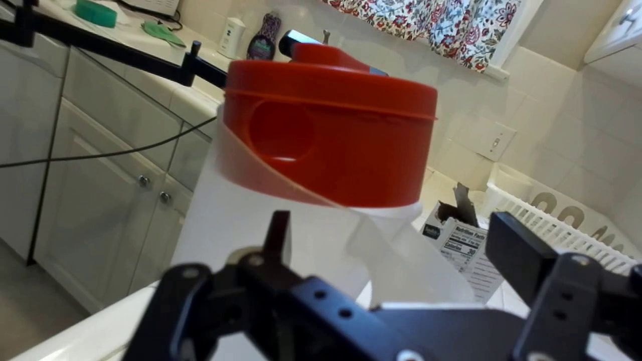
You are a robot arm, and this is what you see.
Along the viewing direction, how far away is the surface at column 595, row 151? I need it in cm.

Around 111.1 cm.

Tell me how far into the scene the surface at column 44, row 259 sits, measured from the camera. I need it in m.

Maybe 1.133 m.

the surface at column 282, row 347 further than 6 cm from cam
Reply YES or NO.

YES

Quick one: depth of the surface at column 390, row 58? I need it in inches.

Its depth is about 50.6 in.

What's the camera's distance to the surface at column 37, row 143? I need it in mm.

Roughly 1023 mm from the viewpoint.

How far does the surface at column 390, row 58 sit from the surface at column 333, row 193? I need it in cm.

Looks like 121.8 cm.

